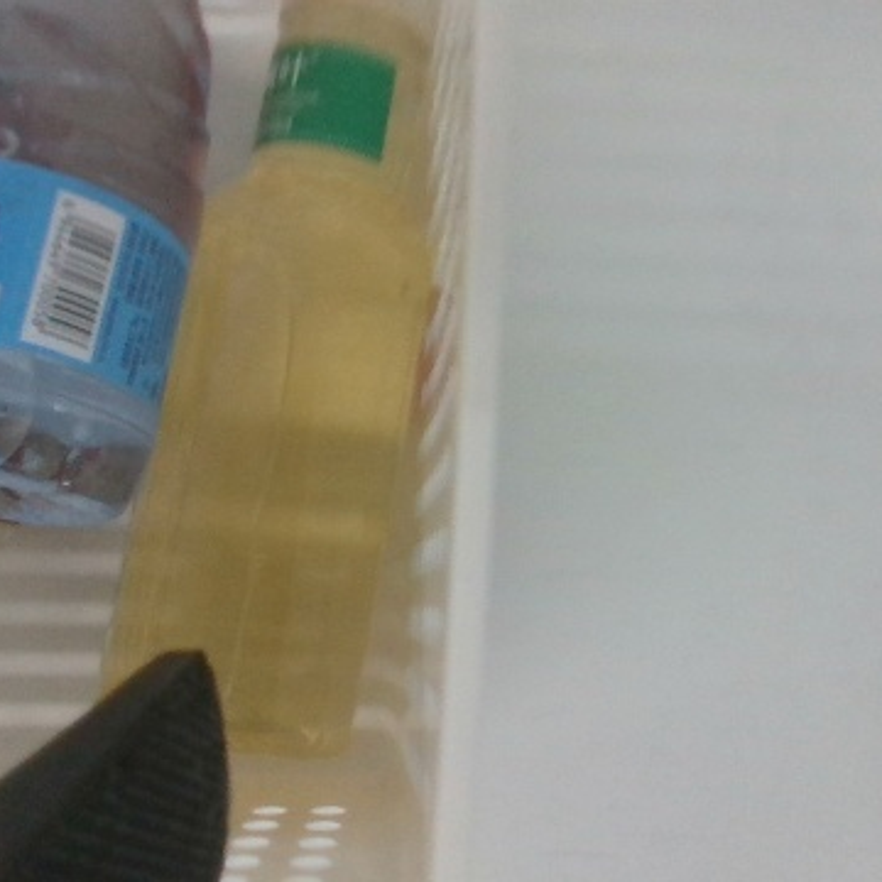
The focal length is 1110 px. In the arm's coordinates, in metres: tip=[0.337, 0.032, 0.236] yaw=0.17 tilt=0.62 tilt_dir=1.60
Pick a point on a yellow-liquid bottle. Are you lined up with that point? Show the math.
Yellow-liquid bottle: at (278, 417)
Where the gripper would land, going straight down: (494, 710)
Gap right in the image ≈ -0.050 m
Gap up in the image ≈ 0.065 m
Image right, in the arm's axes = (cos(yaw), sin(yaw)) = (cos(0.17), sin(0.17)) = (0.986, 0.169)
Image up, in the arm's axes = (-sin(yaw), cos(yaw)) = (-0.169, 0.986)
Move = gap right × image right + gap up × image up = -0.050 × (0.986, 0.169) + 0.065 × (-0.169, 0.986) = (-0.060, 0.056) m
Target = tip + move = (0.337, 0.032) + (-0.060, 0.056) = (0.277, 0.088) m
Distance to move = √((-0.060)² + 0.056²) = 0.082 m
Lined up (within 0.02 m)? 0.082 ≥ 0.02, so no
